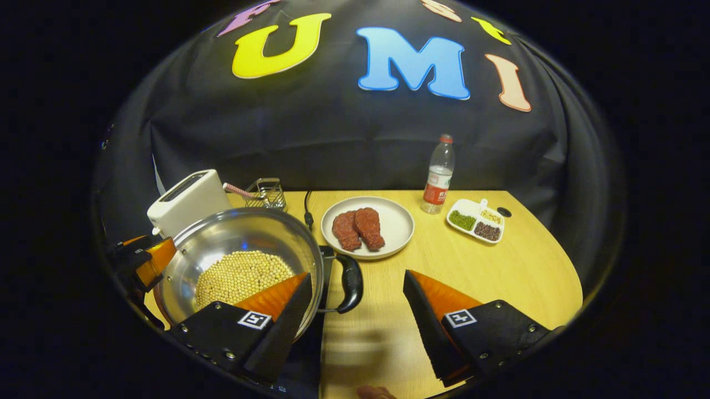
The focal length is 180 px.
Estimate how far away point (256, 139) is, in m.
0.471
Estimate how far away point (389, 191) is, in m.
0.540
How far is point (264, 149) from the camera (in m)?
0.492
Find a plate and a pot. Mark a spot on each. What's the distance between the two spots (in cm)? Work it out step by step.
Plate: pixel (395, 216), depth ≈ 42.1 cm
Pot: pixel (242, 229), depth ≈ 24.8 cm
Gap in the image plane ≈ 28.4 cm
Depth gap = 42.1 - 24.8 = 17.3 cm
Straight-line distance = sqrt(gap in the image plane^2 + depth gap^2) = sqrt(28.4^2 + 17.3^2) = 33.3 cm
